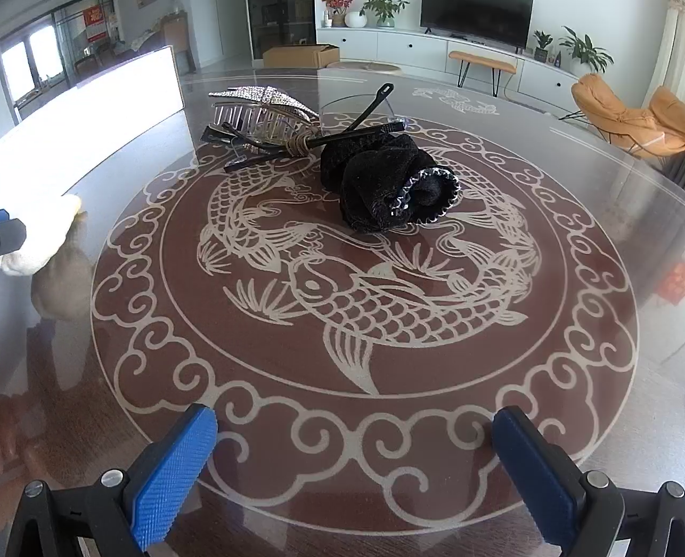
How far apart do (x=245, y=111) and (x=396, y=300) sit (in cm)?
18.1

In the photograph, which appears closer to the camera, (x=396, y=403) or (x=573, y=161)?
(x=396, y=403)

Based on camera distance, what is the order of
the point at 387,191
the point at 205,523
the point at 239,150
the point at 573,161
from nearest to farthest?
the point at 205,523 → the point at 387,191 → the point at 239,150 → the point at 573,161

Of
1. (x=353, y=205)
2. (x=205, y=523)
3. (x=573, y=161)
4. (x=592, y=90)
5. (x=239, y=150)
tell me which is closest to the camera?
(x=205, y=523)

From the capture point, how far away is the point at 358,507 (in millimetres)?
89

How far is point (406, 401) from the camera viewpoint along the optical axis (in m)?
0.115

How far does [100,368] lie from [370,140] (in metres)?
0.193

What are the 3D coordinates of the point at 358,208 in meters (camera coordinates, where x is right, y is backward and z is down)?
(0.008, -0.159, -0.035)

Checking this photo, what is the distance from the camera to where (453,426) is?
0.107 metres

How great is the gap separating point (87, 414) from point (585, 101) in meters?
2.077

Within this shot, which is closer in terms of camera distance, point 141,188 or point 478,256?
point 478,256

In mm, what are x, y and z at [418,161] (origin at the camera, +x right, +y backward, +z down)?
(34, -138, -53)

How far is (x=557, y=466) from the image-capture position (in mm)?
60

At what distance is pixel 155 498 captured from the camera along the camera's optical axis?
0.190 ft

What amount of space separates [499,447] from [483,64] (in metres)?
2.564

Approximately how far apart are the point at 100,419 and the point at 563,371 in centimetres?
21.0

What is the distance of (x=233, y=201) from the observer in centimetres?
20.5

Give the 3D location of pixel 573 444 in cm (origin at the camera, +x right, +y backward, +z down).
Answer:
(9.4, -9.5, 6.4)

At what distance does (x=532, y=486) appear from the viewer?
6.5cm

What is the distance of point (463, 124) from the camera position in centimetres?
29.8

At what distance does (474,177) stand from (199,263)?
0.642ft

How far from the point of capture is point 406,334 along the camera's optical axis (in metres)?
0.135
